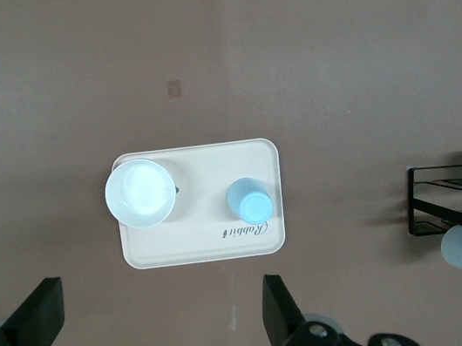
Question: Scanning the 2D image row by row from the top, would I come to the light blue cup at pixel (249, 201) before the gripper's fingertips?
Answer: yes

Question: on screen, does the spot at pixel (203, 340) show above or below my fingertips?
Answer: below

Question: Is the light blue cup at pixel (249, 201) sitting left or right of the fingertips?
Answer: right

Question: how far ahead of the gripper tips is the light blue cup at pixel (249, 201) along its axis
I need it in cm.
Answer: 37.7

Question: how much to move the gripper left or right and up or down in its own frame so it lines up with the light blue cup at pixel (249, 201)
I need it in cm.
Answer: right by 11.2 and down by 4.7

